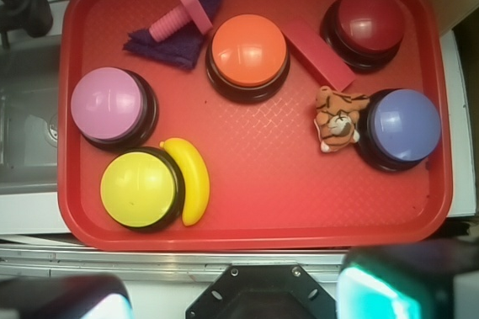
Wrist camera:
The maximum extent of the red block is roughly 9 cm.
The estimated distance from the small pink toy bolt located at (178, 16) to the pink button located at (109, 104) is 11 cm.
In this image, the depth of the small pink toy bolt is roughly 26 cm.
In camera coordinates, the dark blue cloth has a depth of 28 cm.
